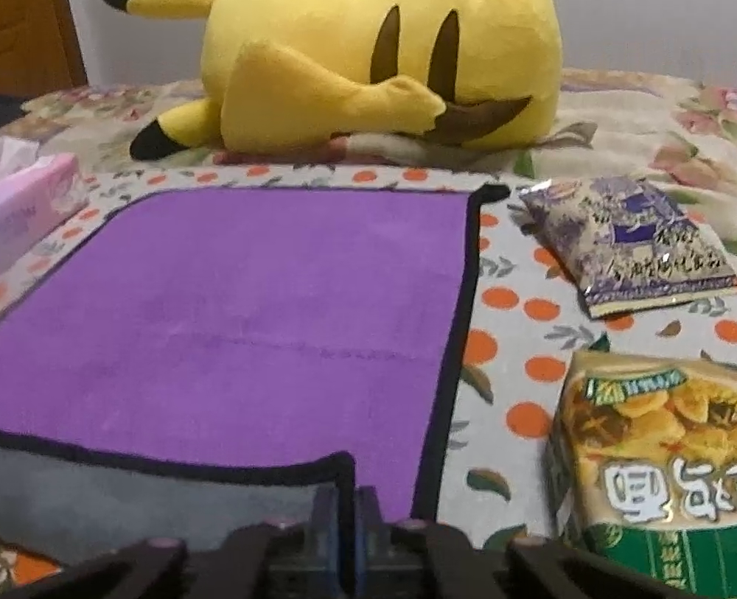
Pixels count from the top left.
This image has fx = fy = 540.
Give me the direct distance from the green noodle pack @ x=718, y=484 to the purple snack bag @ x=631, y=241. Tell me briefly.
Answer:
Looks like 18.2 cm.
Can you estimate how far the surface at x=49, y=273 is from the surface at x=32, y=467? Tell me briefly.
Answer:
Approximately 20.8 cm.
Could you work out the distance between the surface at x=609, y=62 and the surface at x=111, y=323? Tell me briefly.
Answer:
approx 152.2 cm
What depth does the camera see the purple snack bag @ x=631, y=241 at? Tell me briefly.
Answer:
29.5 cm, roughly.
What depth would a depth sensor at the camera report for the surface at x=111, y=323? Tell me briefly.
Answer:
Looks like 29.5 cm.
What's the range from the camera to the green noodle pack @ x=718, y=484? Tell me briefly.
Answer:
14.3 cm or so.
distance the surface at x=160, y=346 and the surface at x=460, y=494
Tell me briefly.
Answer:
The distance is about 17.3 cm.
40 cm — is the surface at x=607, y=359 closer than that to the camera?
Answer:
yes
